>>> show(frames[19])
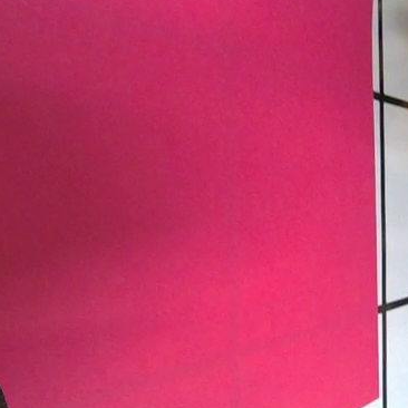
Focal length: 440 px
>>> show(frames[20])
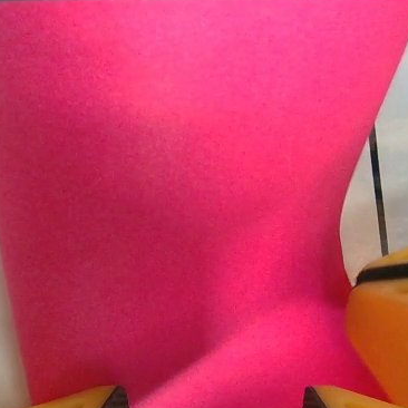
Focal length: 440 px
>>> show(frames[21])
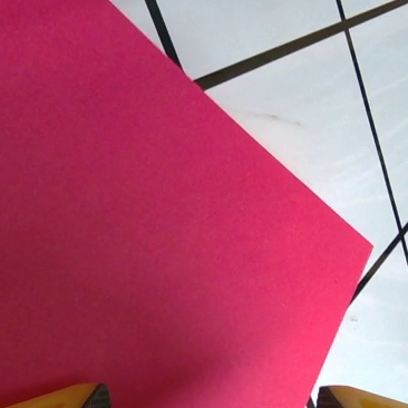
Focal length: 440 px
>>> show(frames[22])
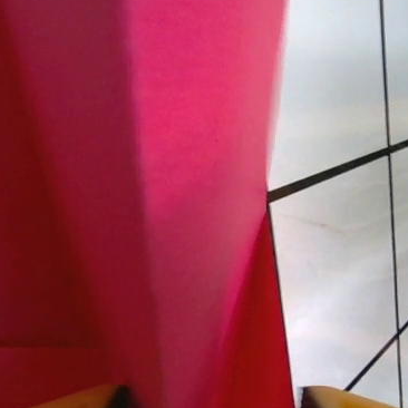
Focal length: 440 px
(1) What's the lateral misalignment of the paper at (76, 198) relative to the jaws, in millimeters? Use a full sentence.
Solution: Seen from the wrist camera, the paper at (76, 198) is offset from the fingertips by 30 mm left.
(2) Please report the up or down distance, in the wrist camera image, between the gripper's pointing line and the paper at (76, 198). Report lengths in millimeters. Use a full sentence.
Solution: The gripper's vertical error to the paper at (76, 198), expressed in its own frame, is 39 mm up.
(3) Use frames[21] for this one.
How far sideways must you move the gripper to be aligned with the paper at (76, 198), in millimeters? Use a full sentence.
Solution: The horizontal offset in the image from the tool tip to the paper at (76, 198) is 32 mm left.
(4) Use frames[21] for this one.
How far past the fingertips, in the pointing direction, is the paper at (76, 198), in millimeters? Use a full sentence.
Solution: The paper at (76, 198) lies ahead of the gripper tips, along the gripper axis, by 27 mm.
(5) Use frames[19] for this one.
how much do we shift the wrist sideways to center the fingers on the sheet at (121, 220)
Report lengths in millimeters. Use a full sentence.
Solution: Lining my fingers up with the sheet at (121, 220) takes a sideways move of 25 mm left.
